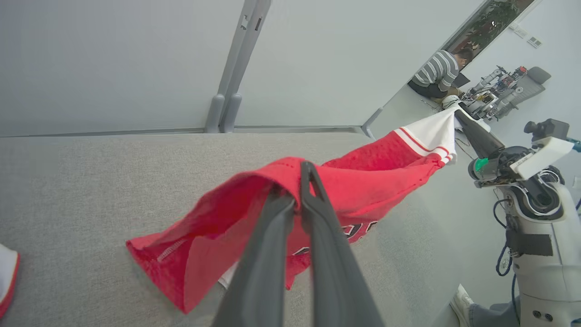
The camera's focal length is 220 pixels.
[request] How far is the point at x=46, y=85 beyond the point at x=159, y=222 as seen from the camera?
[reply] approximately 16.7 centimeters
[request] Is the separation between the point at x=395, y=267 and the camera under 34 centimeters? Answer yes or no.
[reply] no
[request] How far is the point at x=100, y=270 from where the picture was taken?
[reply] approximately 23.9 centimeters
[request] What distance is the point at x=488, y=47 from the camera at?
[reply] approximately 328.1 centimeters
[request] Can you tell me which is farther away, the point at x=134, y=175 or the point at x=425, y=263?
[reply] the point at x=425, y=263
